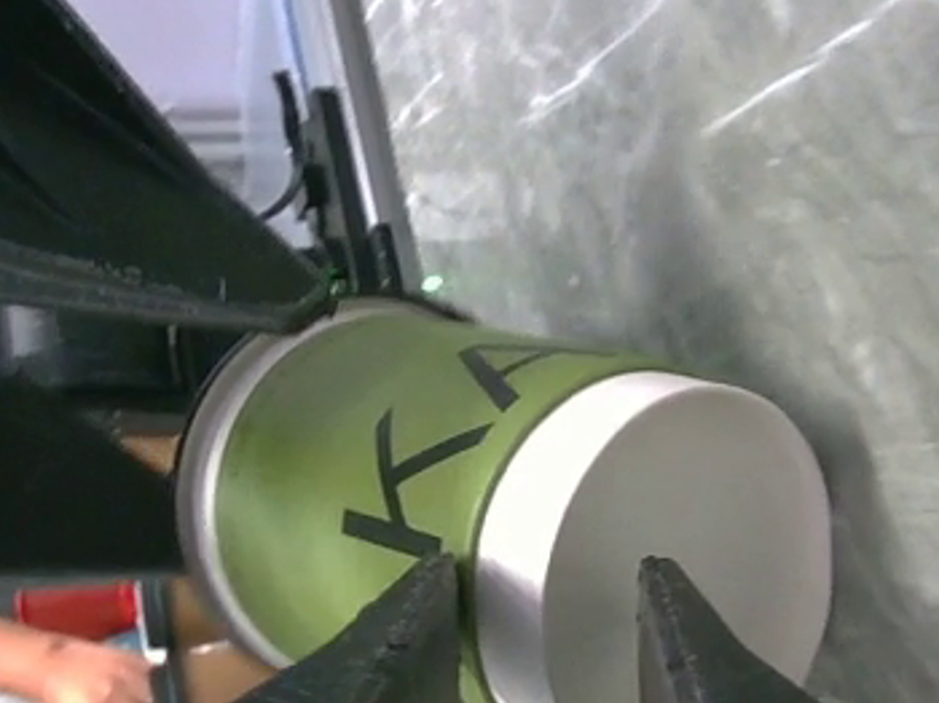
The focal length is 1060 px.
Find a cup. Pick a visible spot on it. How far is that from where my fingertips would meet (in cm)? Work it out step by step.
Where the fingertips would meet: at (554, 575), depth ≈ 14.9 cm
Cup: at (376, 438), depth ≈ 16.8 cm
Ahead = object depth - fingertip depth = 16.8 - 14.9 = 1.9 cm
Right of the fingertips ≈ -2.9 cm
Down from the fingertips ≈ -1.9 cm
Total distance = √(ahead² + right² + down²) = √(1.9² + (-2.9)² + (-1.9)²) = 4.0 cm
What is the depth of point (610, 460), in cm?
14.4
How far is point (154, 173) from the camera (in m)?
0.169
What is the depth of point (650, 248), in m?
0.220
